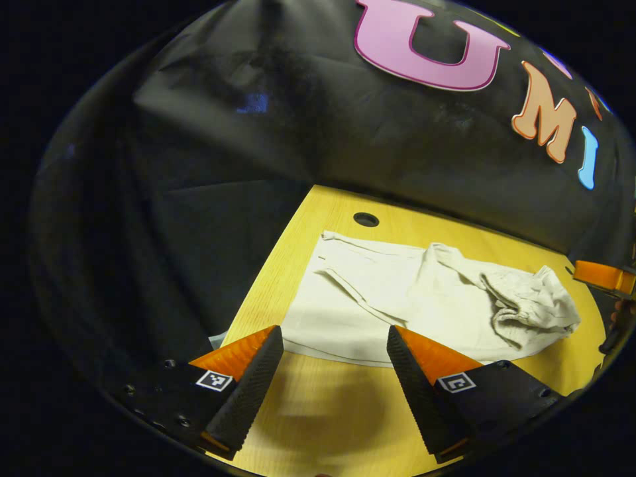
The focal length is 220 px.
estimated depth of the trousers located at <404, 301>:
0.232 m
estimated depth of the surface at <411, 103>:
0.299 m
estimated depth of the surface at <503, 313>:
0.191 m
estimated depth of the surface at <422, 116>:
0.314 m
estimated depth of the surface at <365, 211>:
0.434 m
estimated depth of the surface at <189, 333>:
0.432 m
